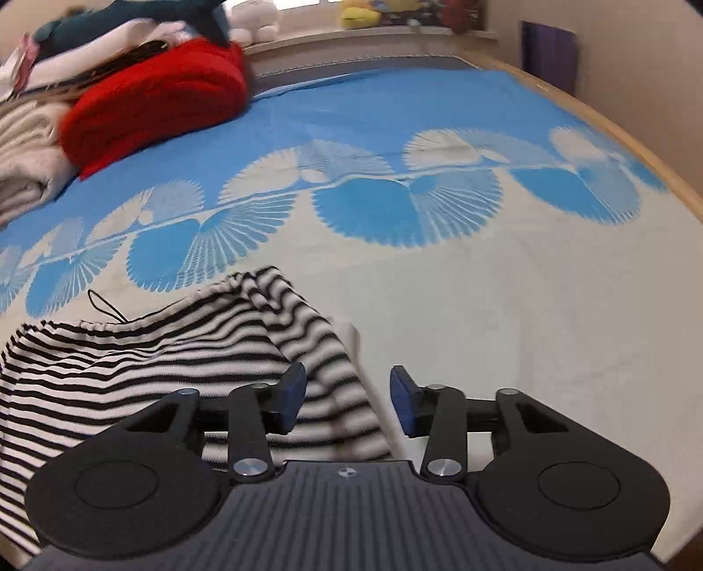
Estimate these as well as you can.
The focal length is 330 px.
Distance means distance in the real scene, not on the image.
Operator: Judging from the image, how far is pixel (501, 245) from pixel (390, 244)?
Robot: It comes to 0.125m.
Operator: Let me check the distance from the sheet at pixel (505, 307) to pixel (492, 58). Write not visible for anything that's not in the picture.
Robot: Somewhere around 1.063m.
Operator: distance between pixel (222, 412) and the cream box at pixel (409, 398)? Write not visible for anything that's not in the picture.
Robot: not visible
